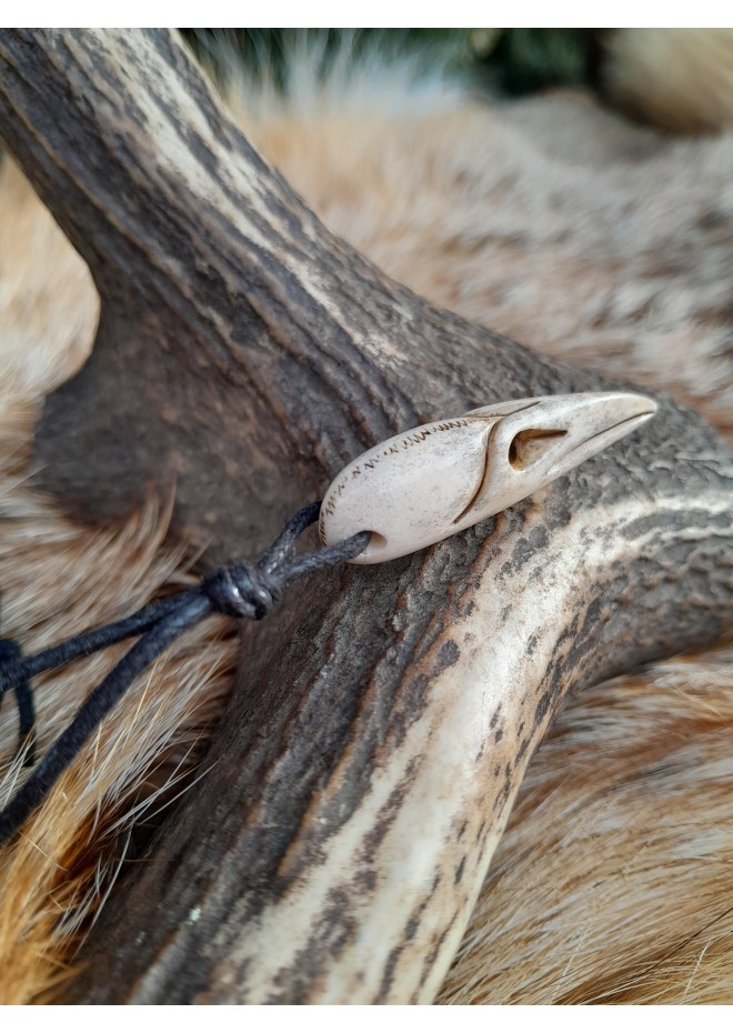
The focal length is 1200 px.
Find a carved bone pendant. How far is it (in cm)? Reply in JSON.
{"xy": [469, 469], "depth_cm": 14.8}
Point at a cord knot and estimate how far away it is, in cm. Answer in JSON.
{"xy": [242, 590], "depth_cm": 14.6}
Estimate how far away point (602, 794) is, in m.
0.171
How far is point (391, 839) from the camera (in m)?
0.142
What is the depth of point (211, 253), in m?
0.172
